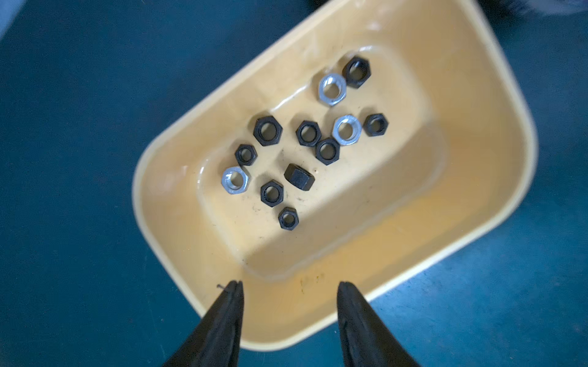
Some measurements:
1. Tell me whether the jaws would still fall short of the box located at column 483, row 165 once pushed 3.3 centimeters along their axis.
yep
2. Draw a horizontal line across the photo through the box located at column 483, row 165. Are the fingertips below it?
yep
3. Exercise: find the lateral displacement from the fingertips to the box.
right: 14.1 centimeters
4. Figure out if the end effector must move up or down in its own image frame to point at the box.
up
